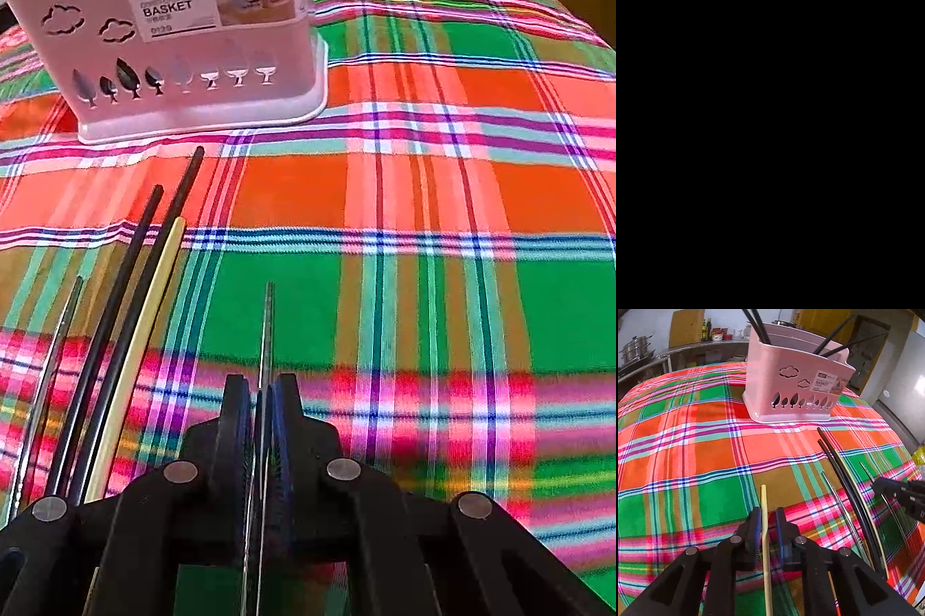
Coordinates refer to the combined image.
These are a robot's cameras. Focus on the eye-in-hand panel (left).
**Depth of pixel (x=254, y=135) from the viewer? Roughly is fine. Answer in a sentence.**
I'd say 8 inches.

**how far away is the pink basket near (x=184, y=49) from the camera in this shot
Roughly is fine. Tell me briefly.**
6 inches.

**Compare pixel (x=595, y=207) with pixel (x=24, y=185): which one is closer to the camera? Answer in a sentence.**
Pixel (x=595, y=207) is nearer.

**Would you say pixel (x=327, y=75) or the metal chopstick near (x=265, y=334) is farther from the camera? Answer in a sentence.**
Pixel (x=327, y=75) lies farther out.

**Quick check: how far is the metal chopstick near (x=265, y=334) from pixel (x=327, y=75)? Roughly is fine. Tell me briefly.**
Just about 6 inches.

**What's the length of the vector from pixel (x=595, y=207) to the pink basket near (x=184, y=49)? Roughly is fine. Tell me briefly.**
Looks like 8 inches.

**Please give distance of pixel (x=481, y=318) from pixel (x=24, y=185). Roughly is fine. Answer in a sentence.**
The distance is about 9 inches.

